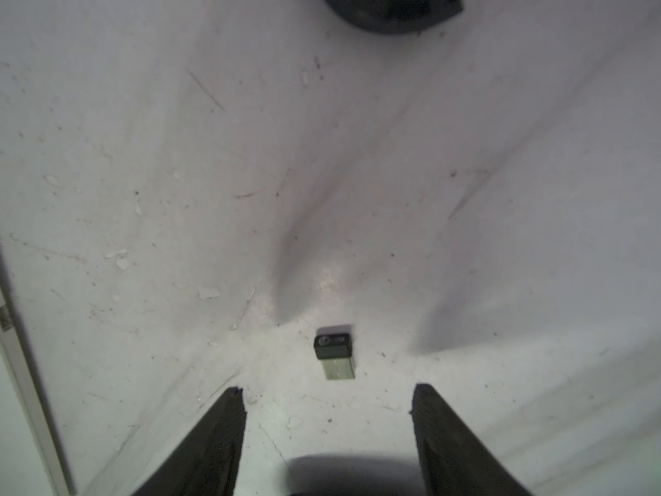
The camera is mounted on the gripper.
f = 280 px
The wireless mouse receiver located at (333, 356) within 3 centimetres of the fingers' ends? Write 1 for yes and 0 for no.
1

